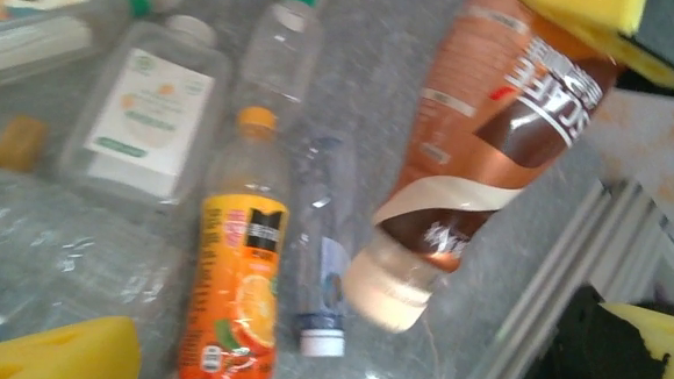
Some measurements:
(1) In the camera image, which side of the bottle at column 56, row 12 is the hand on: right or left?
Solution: right
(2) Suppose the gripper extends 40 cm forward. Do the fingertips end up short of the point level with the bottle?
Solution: No
